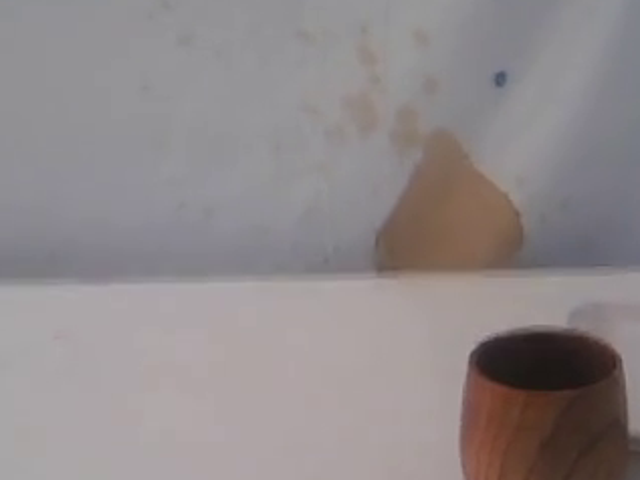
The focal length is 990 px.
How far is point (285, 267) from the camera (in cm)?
73.6
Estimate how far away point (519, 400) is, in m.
0.398
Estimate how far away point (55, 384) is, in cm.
58.2
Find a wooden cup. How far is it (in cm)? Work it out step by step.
Position in the image: (546, 414)
Edge pixels: (461, 434), (626, 434)
Apparent size = 626 - 461 = 165 px
Actual size ≈ 6.8 cm
Depth = focal length × actual size / apparent size = 990 × 6.8 / 165 = 40.8 cm
